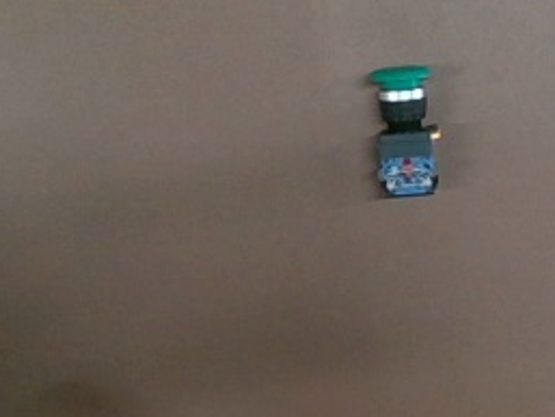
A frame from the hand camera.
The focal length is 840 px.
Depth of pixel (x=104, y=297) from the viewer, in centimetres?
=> 60.5 centimetres
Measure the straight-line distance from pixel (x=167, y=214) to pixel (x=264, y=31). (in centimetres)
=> 13.7 centimetres
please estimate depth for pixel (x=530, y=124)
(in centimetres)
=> 53.3 centimetres
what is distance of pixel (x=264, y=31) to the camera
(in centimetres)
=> 55.3 centimetres
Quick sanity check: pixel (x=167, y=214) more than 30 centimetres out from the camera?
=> yes
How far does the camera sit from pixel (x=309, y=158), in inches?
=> 22.2 inches
